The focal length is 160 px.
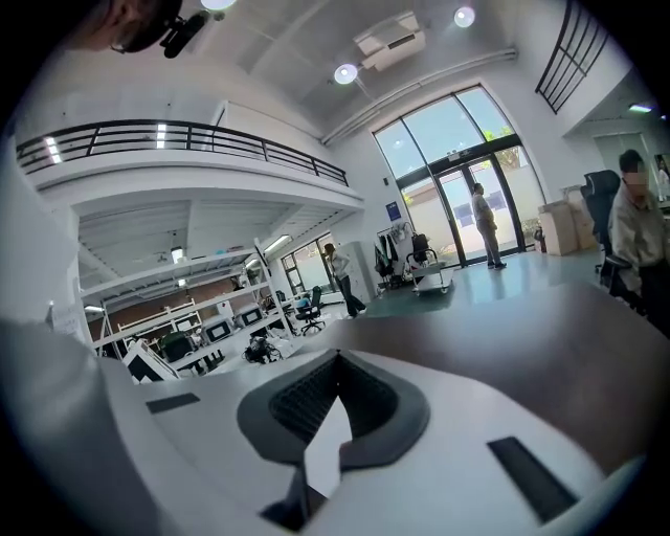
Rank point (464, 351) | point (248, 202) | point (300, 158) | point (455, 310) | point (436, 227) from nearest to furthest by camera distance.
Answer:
1. point (464, 351)
2. point (455, 310)
3. point (248, 202)
4. point (300, 158)
5. point (436, 227)

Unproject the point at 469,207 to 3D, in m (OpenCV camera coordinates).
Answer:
(3.205, -1.554, 3.035)

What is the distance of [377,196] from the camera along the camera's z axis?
12.941ft

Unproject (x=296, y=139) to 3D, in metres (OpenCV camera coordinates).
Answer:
(-1.032, -3.296, 3.203)

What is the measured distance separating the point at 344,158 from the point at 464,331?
520.9cm

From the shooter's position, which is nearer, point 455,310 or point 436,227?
point 455,310

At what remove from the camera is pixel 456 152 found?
2766 mm

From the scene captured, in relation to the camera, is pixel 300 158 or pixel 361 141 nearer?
pixel 300 158

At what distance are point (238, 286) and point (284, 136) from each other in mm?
3533

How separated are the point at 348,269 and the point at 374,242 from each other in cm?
107.9

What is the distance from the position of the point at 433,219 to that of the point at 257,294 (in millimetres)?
4223

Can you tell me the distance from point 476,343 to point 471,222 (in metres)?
4.22

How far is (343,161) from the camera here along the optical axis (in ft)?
13.81

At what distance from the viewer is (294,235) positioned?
5345mm

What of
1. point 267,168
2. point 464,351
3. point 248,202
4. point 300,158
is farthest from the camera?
point 300,158

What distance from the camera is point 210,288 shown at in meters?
5.20

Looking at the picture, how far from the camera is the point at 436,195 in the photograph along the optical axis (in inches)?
132.96

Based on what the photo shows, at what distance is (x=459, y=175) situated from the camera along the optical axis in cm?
295.8

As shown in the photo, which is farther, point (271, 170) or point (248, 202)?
point (248, 202)

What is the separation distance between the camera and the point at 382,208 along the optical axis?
394.2 cm

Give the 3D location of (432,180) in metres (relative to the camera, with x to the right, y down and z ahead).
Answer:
(2.395, -2.299, 3.311)

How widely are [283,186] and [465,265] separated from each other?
4353mm

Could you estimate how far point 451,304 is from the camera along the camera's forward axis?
2.08m
